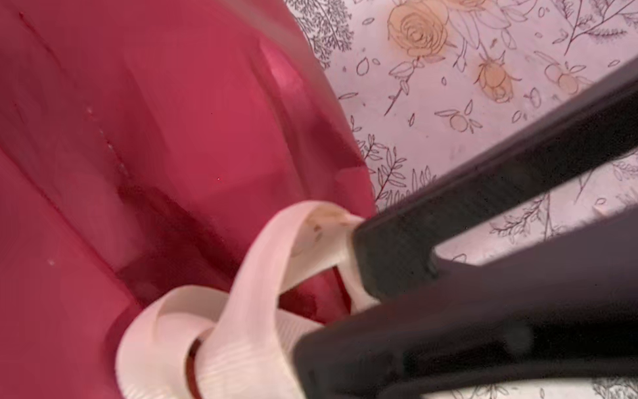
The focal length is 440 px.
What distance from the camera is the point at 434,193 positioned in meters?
0.076

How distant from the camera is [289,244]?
3.08 inches

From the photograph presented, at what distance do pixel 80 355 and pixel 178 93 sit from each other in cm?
5.5

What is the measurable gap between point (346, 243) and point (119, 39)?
0.222ft

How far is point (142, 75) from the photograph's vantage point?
0.348 feet

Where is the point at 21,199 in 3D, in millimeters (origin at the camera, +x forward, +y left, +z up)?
(91, 57, 0)

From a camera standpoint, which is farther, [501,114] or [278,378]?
[501,114]

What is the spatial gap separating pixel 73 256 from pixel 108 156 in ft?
0.087

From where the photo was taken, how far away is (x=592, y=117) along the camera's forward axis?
0.063 metres

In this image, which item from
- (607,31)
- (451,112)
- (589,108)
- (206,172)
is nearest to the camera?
(589,108)

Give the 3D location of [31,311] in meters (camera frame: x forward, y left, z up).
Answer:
(0.086, 0.053, -0.020)

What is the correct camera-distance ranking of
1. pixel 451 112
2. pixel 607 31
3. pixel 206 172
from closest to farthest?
1. pixel 206 172
2. pixel 451 112
3. pixel 607 31

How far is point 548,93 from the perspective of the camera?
0.193 meters

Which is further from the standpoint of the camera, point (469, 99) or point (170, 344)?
point (469, 99)

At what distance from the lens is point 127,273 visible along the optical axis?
10.2 centimetres

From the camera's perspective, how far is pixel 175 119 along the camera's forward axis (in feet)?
0.344

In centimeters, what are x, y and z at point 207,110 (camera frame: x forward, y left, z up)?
(10.5, 2.5, 1.8)

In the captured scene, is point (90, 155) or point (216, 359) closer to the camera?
point (216, 359)

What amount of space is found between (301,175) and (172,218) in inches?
1.25

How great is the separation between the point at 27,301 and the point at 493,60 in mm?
186

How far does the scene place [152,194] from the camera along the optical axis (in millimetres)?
107

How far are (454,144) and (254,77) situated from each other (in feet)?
0.318

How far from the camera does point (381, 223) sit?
82 millimetres
